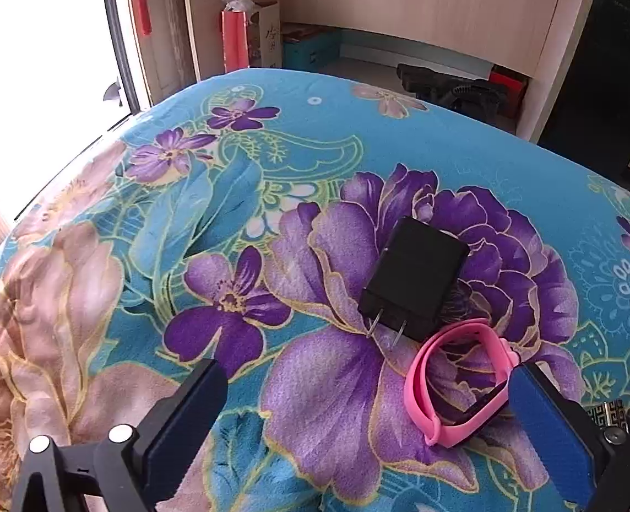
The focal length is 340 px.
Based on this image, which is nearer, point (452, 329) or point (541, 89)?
point (452, 329)

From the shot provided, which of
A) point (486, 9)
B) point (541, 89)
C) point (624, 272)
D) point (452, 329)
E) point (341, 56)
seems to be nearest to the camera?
point (452, 329)

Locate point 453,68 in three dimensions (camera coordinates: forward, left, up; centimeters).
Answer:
(121.7, -57.1, 82.8)

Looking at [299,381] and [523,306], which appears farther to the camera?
[523,306]

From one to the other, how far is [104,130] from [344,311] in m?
1.60

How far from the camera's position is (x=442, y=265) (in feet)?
0.51

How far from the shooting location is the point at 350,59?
1.43 m

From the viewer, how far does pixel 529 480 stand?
10.8 cm

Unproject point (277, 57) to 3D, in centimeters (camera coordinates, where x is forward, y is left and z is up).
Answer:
(117.5, 17.3, 78.2)

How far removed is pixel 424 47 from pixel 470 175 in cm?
135.0

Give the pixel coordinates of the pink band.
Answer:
(461, 384)

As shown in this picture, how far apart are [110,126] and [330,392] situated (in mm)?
1627

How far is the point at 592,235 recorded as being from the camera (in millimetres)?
192

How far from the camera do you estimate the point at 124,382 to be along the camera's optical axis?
0.472 feet

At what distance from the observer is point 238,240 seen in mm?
197

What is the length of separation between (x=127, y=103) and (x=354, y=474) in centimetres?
161.6

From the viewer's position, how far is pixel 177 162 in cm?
24.6

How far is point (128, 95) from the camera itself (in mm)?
1207
